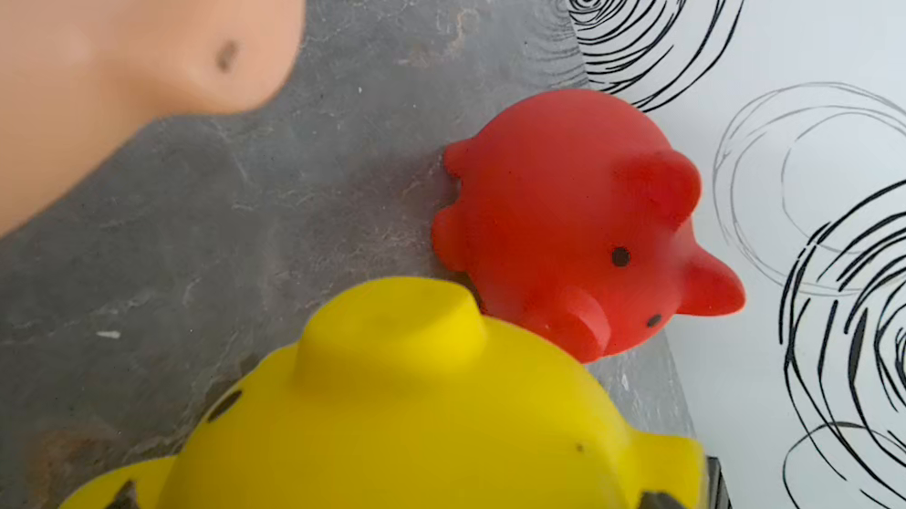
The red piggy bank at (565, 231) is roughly 10cm across.
